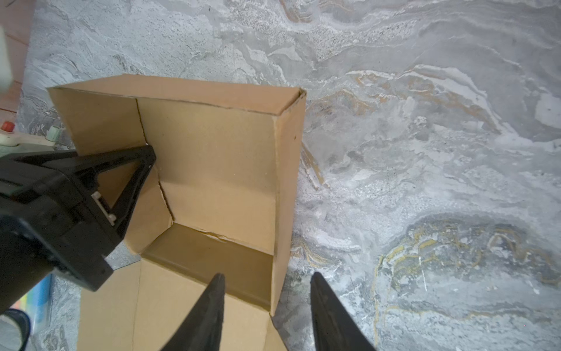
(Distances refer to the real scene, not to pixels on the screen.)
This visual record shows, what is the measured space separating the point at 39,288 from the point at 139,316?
0.222m

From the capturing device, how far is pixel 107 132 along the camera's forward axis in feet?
0.507

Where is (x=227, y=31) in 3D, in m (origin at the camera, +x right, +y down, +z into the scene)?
(-0.047, -0.155, 0.232)

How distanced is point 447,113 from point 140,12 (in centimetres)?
38.2

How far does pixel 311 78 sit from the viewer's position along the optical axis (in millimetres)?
201

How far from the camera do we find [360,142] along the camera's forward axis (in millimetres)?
185

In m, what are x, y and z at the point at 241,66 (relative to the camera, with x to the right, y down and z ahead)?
(-0.029, -0.113, 0.225)

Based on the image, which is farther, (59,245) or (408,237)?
(408,237)

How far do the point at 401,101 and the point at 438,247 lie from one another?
0.121m

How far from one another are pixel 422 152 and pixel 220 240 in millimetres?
208

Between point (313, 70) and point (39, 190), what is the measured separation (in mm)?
220

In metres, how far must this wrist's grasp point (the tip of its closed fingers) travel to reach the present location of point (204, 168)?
0.112

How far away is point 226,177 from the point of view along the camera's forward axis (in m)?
0.173

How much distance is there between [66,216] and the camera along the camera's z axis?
0.105m

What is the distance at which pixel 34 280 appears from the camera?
4.42 inches

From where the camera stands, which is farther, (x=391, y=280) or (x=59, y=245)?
(x=391, y=280)

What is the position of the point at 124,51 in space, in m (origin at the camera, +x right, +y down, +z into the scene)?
(-0.201, -0.159, 0.278)

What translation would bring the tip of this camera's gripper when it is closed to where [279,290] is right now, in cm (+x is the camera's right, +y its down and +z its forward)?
(1.2, 4.6, 7.5)

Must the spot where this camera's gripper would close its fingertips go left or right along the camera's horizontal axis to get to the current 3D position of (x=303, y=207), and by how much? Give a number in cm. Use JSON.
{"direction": "right", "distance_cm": 3.7}

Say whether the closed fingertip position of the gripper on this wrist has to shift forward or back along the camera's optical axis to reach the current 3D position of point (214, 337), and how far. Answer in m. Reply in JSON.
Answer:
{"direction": "back", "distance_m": 0.018}

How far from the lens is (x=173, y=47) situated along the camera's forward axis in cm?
25.3

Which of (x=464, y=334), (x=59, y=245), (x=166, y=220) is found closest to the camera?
(x=59, y=245)

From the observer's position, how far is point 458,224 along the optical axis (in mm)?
161

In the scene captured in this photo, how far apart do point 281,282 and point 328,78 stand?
186mm

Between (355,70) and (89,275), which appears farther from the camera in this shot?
(355,70)

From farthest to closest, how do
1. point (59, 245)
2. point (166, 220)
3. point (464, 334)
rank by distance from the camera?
point (166, 220) > point (464, 334) > point (59, 245)

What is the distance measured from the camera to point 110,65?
0.284m
